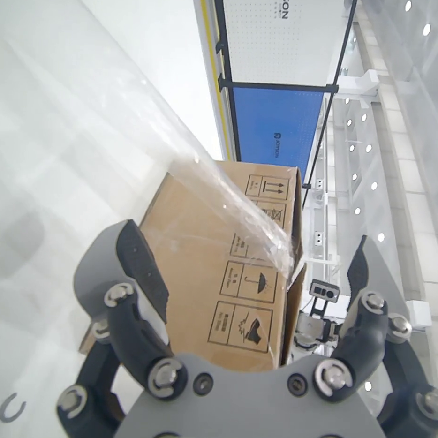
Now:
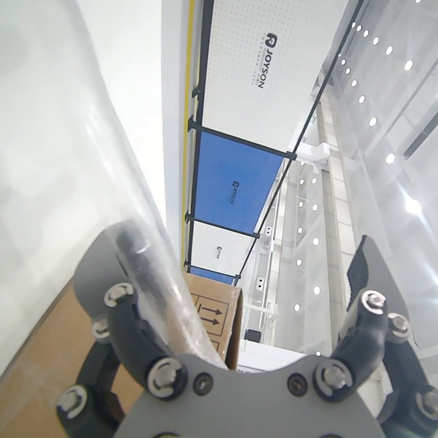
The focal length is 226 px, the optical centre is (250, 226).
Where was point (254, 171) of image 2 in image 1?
[295, 117]
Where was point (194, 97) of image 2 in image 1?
[219, 52]
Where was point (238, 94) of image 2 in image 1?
[263, 34]
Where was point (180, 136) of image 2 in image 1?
[213, 98]
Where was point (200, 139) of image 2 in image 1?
[233, 97]
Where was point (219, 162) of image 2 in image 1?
[257, 117]
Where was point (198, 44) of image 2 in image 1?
out of view
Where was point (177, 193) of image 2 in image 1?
[222, 158]
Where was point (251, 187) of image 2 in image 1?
[294, 136]
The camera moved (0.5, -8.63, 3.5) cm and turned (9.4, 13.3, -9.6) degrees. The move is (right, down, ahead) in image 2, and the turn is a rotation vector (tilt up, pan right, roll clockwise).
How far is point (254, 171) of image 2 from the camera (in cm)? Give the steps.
Same point in image 1: (295, 117)
Lens distortion: small
Corrected for the turn = (295, 117) rotated by (-9.4, -13.3, 9.6) degrees = (254, 166)
Shift in y = 166 - 171 = -5 px, too small to triangulate
Estimated depth ≈ 252.3 cm
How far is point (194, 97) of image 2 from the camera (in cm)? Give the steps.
Same point in image 1: (219, 52)
Lens distortion: too large to triangulate
Estimated depth ≈ 213.9 cm
